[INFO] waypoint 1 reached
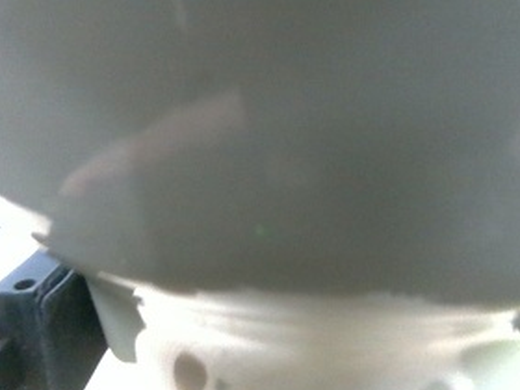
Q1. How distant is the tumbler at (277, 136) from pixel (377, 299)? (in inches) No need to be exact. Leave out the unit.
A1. 1

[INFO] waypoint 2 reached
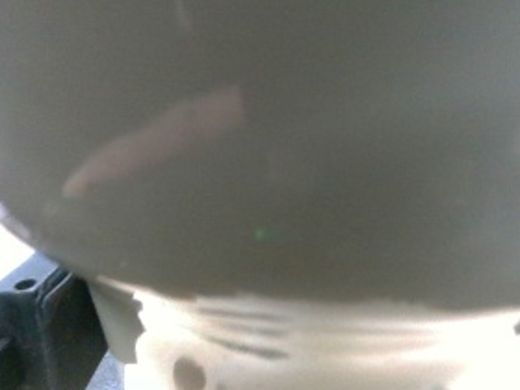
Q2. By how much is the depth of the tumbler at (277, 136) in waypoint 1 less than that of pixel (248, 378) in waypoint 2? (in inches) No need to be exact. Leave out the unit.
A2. 1

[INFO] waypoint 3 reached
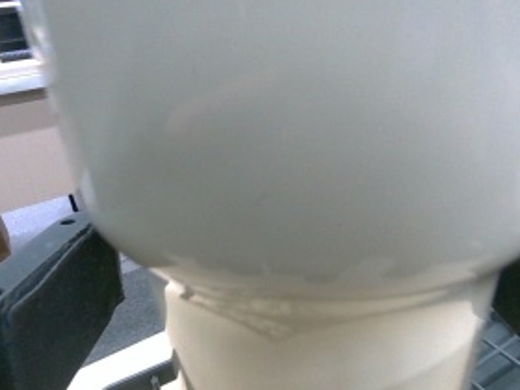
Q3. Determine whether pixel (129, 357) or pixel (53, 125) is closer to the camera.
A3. pixel (129, 357)

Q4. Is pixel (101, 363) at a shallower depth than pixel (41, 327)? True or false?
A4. False

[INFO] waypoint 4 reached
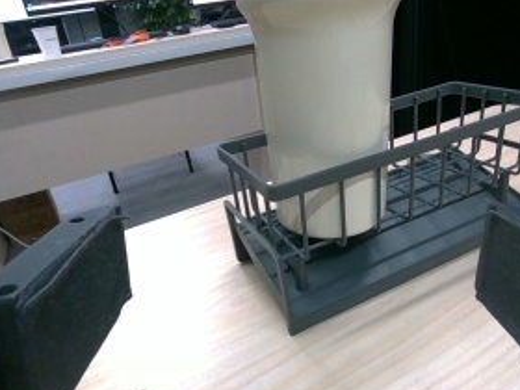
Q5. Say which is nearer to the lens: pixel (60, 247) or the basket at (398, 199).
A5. pixel (60, 247)

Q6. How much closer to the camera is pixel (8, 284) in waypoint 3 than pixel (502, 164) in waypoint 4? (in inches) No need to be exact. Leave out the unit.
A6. 15

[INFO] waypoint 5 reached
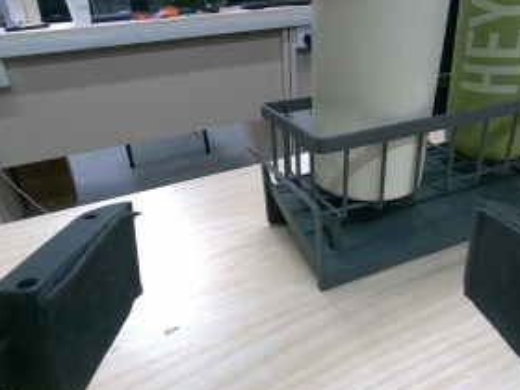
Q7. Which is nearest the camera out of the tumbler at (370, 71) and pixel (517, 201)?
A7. tumbler at (370, 71)

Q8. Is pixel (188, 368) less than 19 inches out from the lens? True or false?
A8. True

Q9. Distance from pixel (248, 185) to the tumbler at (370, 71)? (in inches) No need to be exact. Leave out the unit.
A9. 8

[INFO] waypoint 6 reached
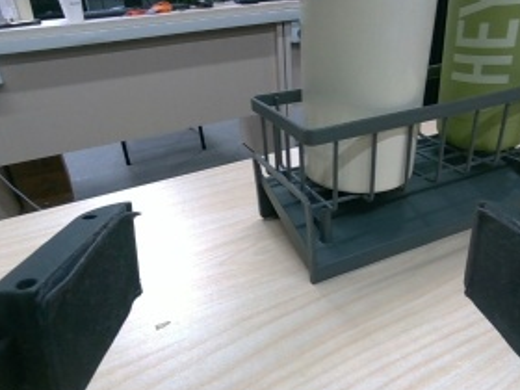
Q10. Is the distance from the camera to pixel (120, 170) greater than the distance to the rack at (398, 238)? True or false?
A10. True

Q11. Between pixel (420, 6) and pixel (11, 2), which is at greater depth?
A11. pixel (11, 2)

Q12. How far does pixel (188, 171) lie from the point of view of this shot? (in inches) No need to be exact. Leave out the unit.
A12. 77

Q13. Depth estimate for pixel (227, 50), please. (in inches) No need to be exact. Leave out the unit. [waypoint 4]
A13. 59

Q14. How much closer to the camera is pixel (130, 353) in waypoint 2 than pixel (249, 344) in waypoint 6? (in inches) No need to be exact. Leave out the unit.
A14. 6

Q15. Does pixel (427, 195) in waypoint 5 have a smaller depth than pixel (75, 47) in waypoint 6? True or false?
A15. True

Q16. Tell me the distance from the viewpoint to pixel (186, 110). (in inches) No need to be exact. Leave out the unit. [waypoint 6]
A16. 60

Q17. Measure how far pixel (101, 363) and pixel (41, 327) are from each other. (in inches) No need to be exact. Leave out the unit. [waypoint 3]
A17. 10

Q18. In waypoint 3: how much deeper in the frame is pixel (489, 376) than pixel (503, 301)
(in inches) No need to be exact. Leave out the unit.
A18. 5

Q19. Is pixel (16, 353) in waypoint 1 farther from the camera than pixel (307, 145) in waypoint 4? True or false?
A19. False

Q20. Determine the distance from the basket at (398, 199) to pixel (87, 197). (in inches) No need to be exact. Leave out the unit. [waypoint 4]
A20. 80

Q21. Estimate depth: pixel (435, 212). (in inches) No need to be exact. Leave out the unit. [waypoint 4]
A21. 12

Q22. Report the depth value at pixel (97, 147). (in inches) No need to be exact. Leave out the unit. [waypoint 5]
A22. 57

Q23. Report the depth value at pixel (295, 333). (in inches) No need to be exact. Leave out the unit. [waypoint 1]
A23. 2

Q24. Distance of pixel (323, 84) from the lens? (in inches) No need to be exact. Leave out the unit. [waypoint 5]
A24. 10

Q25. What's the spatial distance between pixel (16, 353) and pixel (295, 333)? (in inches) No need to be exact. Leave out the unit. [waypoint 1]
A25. 2

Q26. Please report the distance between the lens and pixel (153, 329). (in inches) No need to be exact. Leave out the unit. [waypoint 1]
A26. 3

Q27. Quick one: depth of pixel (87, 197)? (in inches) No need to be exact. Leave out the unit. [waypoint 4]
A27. 82

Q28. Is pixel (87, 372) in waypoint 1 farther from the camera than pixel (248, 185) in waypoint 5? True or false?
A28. False

